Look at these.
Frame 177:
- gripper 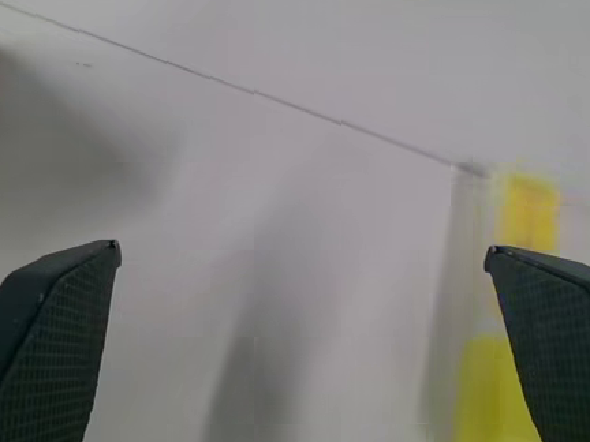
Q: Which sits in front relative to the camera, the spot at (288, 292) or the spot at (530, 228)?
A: spot at (288, 292)
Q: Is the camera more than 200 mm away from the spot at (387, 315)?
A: nope
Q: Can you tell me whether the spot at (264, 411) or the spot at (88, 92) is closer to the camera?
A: spot at (264, 411)
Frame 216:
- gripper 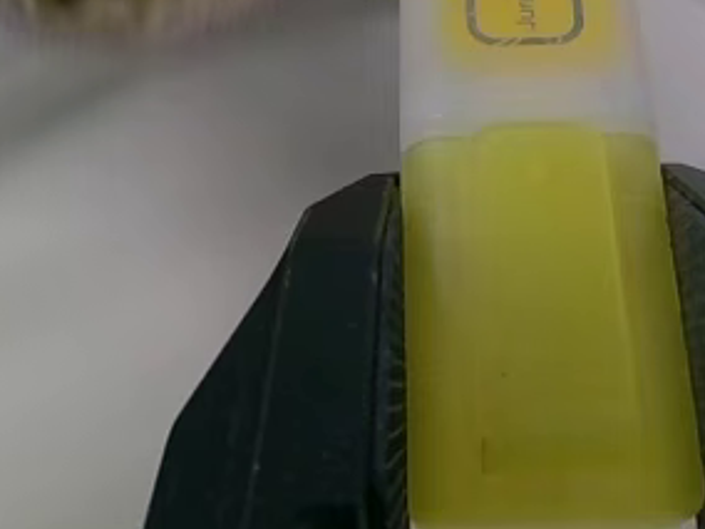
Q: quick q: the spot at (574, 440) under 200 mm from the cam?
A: yep
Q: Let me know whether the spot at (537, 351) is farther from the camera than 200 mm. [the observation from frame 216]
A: nope
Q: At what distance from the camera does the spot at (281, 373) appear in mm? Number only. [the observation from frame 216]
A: 68
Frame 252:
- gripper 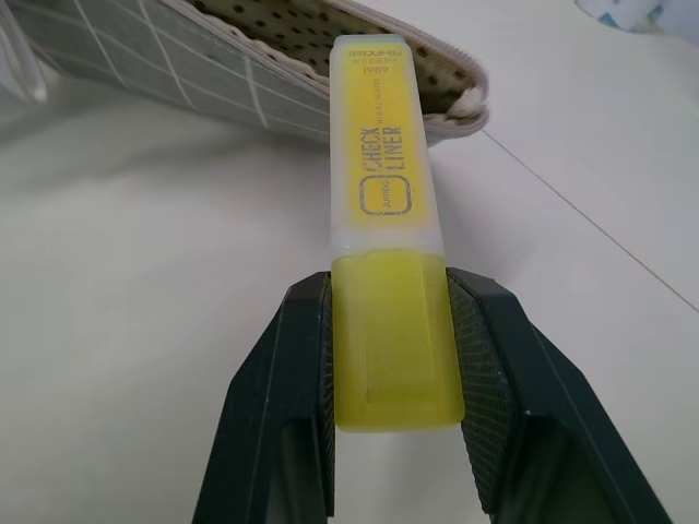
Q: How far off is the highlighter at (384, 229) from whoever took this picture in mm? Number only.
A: 96
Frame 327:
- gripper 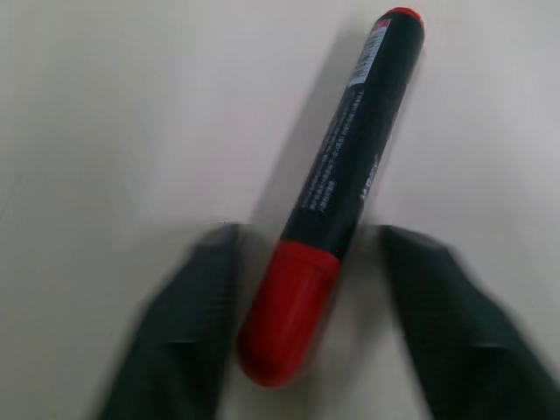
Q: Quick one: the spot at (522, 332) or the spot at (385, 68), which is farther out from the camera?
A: spot at (385, 68)
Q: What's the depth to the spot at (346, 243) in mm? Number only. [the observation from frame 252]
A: 95
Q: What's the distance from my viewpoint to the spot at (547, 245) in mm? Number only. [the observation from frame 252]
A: 233
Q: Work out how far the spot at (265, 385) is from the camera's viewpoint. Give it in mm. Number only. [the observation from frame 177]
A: 136
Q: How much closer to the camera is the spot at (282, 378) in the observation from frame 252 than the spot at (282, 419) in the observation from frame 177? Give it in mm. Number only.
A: 68
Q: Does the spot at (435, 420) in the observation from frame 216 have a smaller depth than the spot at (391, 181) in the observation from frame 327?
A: yep
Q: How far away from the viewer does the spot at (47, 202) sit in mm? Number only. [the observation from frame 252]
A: 180
